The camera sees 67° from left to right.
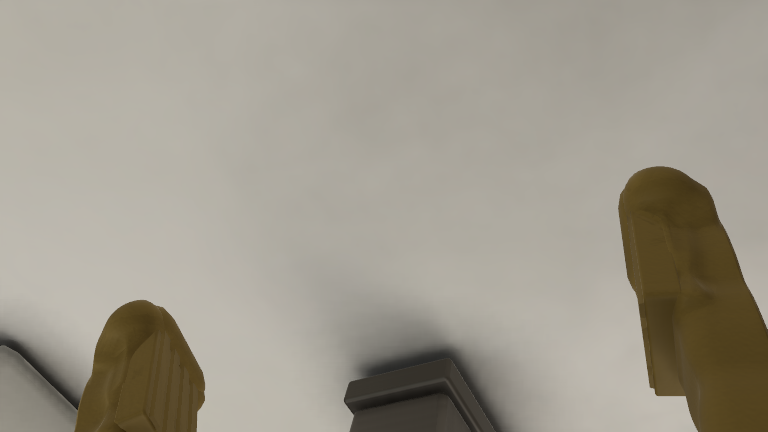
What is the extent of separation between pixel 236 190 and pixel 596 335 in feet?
0.50

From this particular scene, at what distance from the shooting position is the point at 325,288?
0.794 feet

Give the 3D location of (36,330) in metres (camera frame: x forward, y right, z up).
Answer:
(0.293, -0.175, -0.058)

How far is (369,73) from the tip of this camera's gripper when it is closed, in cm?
8.3

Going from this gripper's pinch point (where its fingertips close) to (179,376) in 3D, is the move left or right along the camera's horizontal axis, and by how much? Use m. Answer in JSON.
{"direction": "left", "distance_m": 0.048}

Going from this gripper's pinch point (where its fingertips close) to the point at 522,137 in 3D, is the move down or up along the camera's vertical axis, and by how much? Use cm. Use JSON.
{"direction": "up", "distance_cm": 4.2}

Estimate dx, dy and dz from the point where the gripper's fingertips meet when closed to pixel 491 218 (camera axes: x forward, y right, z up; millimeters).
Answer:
(75, 36, 16)

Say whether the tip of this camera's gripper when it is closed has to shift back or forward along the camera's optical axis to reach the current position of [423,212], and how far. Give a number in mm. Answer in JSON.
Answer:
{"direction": "forward", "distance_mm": 79}

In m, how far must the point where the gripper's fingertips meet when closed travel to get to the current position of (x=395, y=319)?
0.11

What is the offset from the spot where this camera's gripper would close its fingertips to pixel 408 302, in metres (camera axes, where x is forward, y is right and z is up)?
(0.103, 0.007, -0.019)

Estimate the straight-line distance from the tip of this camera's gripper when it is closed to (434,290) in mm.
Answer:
100

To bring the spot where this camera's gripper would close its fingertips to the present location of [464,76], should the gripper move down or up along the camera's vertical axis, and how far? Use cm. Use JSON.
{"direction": "up", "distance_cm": 6.1}

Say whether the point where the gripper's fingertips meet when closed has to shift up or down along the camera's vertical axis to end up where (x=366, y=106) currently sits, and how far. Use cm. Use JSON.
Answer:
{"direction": "up", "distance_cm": 5.3}

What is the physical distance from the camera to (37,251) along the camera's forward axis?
26.3 cm

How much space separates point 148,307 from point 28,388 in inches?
8.62

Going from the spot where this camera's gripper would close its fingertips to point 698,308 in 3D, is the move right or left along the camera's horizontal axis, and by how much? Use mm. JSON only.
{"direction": "right", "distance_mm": 44}

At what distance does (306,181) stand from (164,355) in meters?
0.10

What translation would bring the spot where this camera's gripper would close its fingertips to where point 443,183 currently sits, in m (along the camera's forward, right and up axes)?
(0.071, 0.018, 0.028)

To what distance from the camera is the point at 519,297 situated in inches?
8.89

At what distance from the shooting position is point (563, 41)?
0.567 ft
